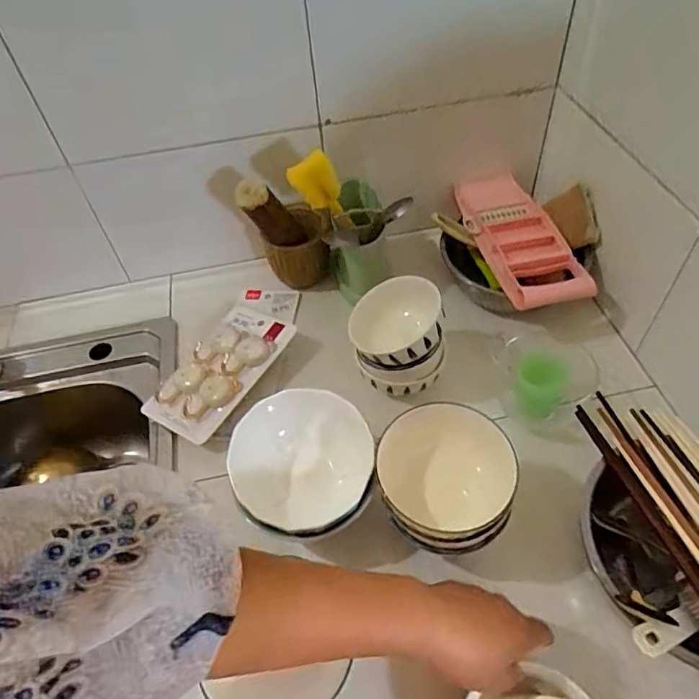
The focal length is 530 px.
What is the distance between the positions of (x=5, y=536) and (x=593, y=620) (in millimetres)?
488

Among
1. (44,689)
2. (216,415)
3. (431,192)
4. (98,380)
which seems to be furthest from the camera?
(431,192)

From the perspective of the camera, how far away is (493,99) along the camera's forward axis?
714mm

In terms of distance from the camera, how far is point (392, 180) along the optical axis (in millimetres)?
795

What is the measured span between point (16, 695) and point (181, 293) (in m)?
0.656

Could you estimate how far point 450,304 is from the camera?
768 millimetres

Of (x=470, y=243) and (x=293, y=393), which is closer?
(x=293, y=393)

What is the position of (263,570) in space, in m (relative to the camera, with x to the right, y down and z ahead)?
(-0.054, 0.138, 0.334)

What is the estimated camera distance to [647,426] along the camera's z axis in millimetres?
533

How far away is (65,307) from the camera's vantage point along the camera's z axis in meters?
0.834

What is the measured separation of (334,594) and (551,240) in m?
0.546

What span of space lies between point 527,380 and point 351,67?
1.324ft

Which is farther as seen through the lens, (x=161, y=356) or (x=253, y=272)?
(x=253, y=272)

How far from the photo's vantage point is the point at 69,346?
0.764 m

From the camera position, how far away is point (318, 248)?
74.3 cm

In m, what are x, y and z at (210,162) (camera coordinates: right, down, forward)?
(-0.186, -0.249, 0.712)

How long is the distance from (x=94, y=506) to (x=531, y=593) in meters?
0.398

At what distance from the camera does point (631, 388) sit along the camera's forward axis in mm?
659

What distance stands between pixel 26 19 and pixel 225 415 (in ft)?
1.591

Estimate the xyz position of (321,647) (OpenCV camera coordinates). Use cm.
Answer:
(-1.8, 18.9, 33.8)

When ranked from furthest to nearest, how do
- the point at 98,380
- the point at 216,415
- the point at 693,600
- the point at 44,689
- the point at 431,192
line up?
the point at 431,192
the point at 98,380
the point at 216,415
the point at 693,600
the point at 44,689

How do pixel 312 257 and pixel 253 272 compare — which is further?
pixel 253 272

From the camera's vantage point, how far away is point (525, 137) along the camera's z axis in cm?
77.1
